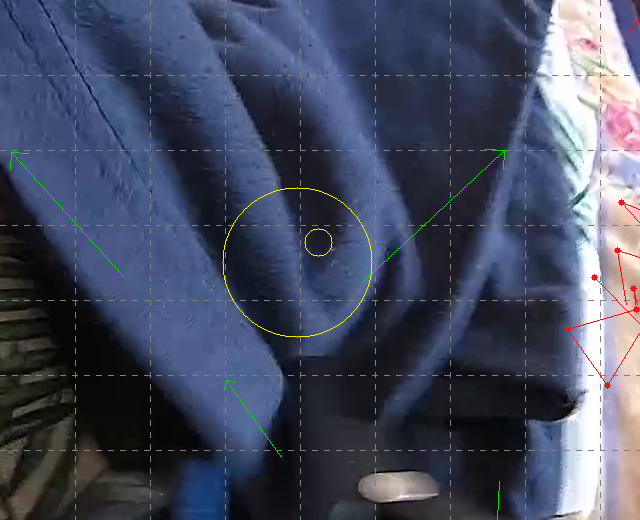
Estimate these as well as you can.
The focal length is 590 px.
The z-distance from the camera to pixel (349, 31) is 7.4 inches.
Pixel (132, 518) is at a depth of 2.9 inches.
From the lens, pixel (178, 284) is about 4.0 inches away.
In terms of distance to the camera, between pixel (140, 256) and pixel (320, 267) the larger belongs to pixel (320, 267).
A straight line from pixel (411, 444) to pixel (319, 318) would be 1.6 inches long.
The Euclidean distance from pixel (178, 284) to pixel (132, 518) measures 1.7 inches.
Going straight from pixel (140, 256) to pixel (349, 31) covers 4.9 inches.
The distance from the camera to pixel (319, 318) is 4.7 inches.
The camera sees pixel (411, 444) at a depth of 5.3 inches.
